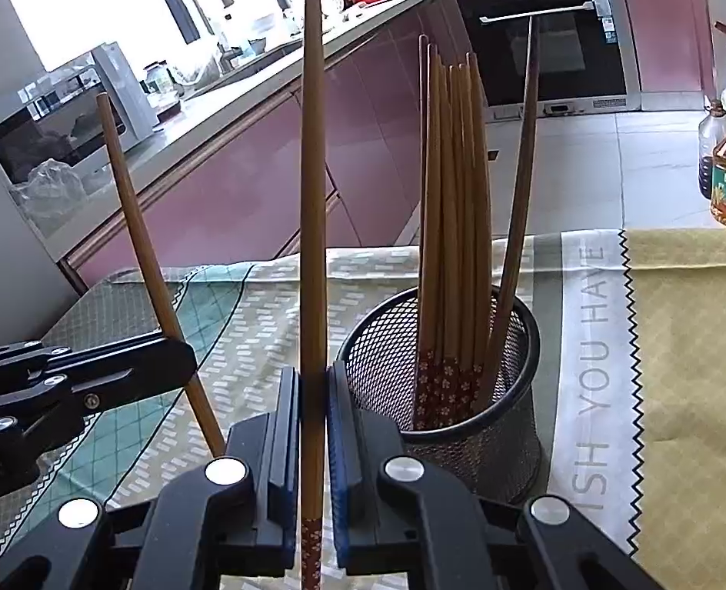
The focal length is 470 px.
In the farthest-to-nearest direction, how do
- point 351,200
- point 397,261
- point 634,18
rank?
point 634,18 → point 351,200 → point 397,261

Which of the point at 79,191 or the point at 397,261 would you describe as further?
the point at 79,191

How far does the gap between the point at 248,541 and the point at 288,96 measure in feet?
3.79

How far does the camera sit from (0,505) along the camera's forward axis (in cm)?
31.1

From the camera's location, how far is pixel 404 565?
0.230 feet

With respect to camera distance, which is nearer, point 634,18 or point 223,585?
point 223,585

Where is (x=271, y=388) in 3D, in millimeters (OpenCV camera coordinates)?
(-67, 70, 344)

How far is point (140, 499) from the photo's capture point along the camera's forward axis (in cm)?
29.1

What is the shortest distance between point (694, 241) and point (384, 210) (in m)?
1.26

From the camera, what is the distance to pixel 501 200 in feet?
5.74

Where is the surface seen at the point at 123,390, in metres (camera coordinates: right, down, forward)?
(-0.074, 0.031, 0.133)

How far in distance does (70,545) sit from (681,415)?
27.2 cm

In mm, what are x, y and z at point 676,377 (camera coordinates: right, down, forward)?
(185, 50, 230)

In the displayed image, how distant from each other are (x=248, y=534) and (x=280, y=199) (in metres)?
1.06

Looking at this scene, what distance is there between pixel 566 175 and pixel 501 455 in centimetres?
179.2

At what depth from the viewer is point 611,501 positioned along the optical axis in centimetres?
19.7

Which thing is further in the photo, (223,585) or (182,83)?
(182,83)

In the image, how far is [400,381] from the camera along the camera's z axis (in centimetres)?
23.3

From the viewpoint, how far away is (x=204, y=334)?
0.42 meters

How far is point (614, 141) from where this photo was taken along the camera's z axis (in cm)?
177.4

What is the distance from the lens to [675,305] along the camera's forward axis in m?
0.26

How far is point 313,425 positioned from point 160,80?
156.2cm

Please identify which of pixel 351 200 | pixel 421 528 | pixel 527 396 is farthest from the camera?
pixel 351 200
